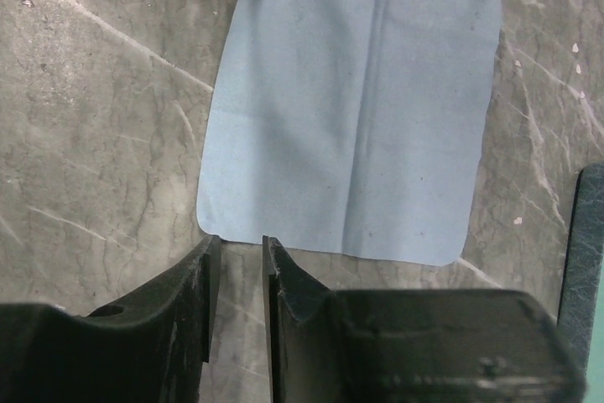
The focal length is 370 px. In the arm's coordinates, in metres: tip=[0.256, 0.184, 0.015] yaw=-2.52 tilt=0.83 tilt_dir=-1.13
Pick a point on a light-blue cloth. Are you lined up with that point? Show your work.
Light-blue cloth: at (351, 101)
Spot straight below the gripper: (237, 241)
Error right in the image ≈ 0.053 m
Error up in the image ≈ 0.062 m
Image right, in the arm's axes = (cos(yaw), sin(yaw)) = (cos(-2.52), sin(-2.52)) = (-0.813, -0.582)
Image up, in the arm's axes = (-sin(yaw), cos(yaw)) = (0.582, -0.813)
Move = error right × image right + error up × image up = 0.053 × (-0.813, -0.582) + 0.062 × (0.582, -0.813) = (-0.007, -0.081) m
Target = tip + move = (0.256, 0.184) + (-0.007, -0.081) = (0.249, 0.103) m
Distance to move = √((-0.007)² + (-0.081)²) = 0.081 m
Lined up (within 0.02 m)? 0.081 ≥ 0.02, so no
